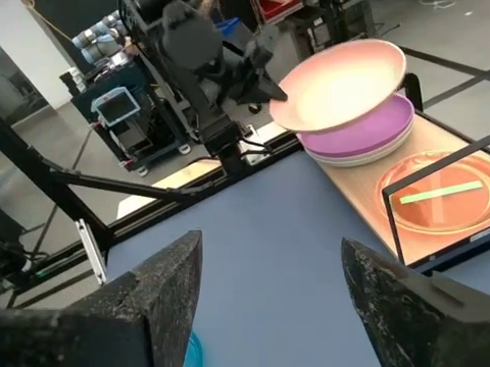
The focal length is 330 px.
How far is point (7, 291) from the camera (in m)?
2.525
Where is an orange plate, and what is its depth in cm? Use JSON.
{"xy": [346, 80], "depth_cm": 51.1}
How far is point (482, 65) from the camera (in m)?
2.001
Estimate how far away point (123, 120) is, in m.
2.619
